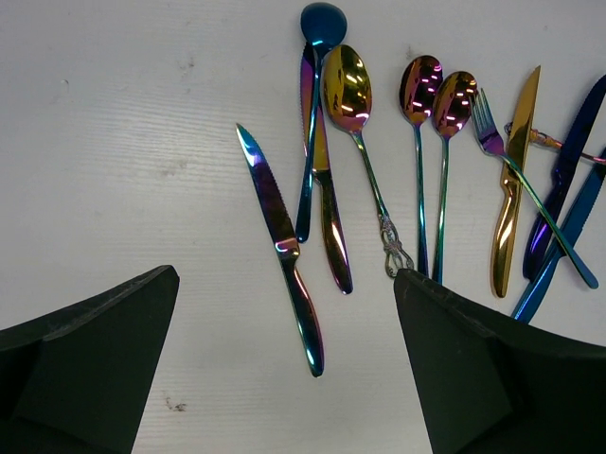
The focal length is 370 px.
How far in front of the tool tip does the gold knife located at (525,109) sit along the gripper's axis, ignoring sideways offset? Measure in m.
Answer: about 0.222 m
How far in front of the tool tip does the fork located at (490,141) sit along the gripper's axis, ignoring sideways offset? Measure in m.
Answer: about 0.194 m
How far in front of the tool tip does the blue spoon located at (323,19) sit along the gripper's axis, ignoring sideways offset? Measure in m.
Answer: about 0.249 m
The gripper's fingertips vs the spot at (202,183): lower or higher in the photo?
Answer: lower
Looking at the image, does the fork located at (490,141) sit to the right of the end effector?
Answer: yes
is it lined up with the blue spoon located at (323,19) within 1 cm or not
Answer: no
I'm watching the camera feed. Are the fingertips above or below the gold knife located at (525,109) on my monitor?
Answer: below
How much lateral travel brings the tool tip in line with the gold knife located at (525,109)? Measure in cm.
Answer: right by 21.2 cm
